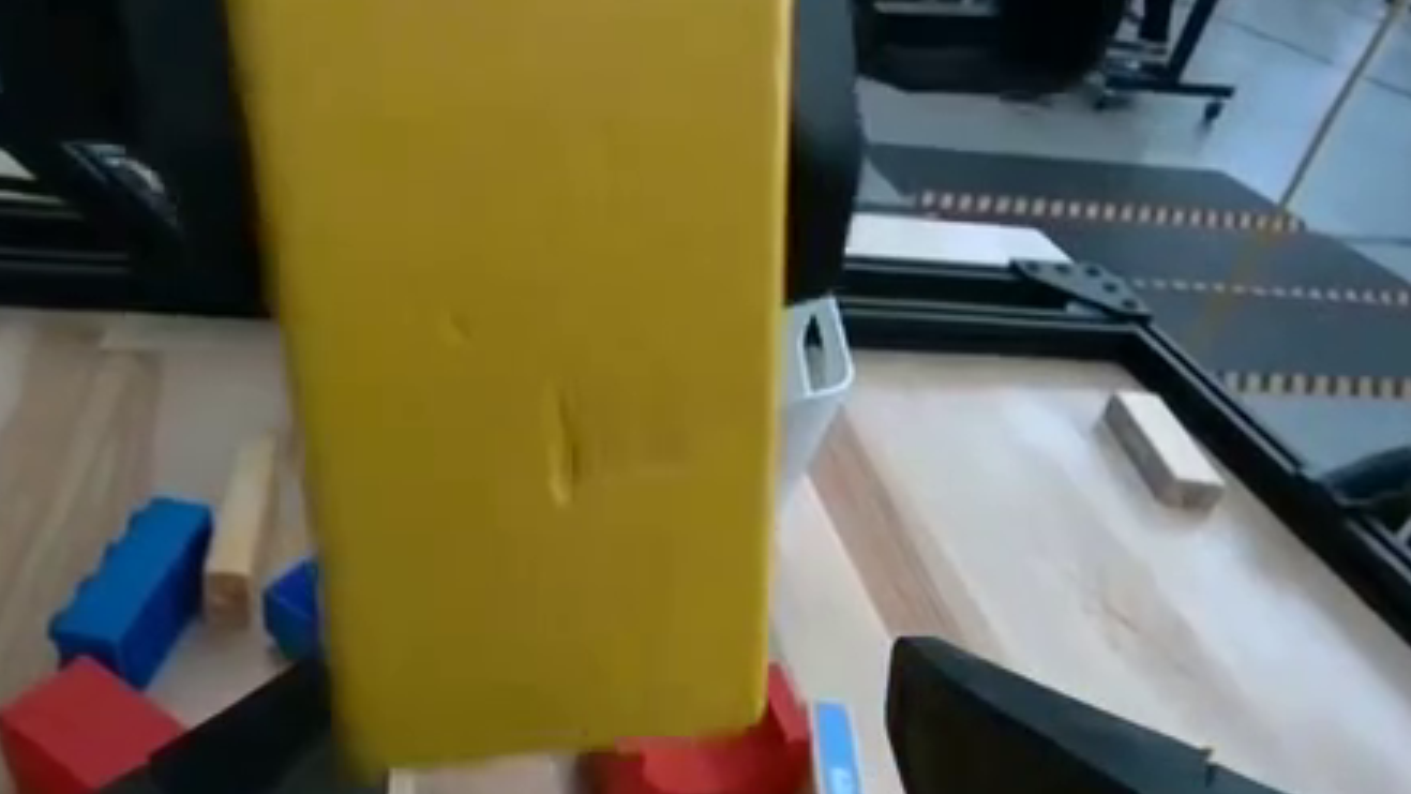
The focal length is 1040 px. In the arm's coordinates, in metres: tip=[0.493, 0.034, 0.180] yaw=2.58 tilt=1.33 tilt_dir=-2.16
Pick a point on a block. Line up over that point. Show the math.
Block: at (512, 332)
Spot straight below the gripper: (657, 675)
Error right in the image ≈ -0.020 m
Error up in the image ≈ -0.023 m (measured in the arm's xy plane; from this camera angle, the point appears above the landing spot)
Image right, in the arm's axes = (cos(yaw), sin(yaw)) = (cos(2.58), sin(2.58)) = (-0.846, 0.533)
Image up, in the arm's axes = (-sin(yaw), cos(yaw)) = (-0.533, -0.846)
Move = error right · image right + error up · image up = -0.020 · (-0.846, 0.533) + (-0.023) · (-0.533, -0.846) = (0.029, 0.009) m
New position = tip + move = (0.493, 0.034) + (0.029, 0.009) = (0.522, 0.043) m
Distance to move = √(0.029² + 0.009²) = 0.030 m
Lined up to begin with (within 0.02 m)? 0.030 ≥ 0.02, so no
